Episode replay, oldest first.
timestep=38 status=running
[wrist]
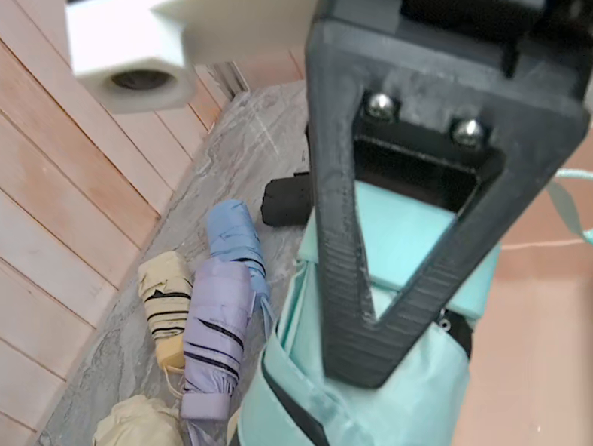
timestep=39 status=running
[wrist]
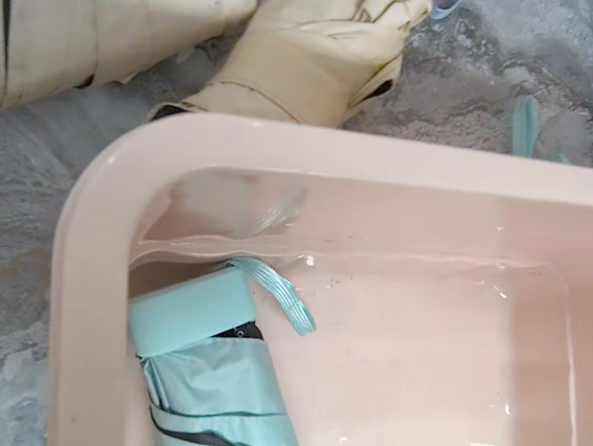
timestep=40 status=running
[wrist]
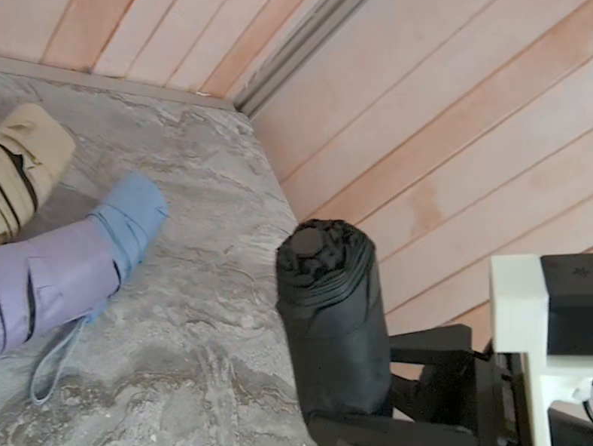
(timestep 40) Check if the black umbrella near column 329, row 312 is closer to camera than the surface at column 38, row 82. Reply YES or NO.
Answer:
YES.
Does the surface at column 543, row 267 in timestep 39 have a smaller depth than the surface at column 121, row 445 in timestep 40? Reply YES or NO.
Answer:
YES.
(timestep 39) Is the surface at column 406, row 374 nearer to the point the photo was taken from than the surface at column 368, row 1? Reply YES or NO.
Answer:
NO.
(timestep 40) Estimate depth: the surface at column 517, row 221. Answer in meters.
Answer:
0.650 m.
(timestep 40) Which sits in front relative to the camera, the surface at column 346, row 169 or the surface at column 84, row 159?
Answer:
The surface at column 84, row 159.
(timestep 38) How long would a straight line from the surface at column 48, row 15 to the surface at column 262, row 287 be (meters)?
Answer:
0.438 m.
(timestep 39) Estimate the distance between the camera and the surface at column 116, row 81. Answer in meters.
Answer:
0.243 m.
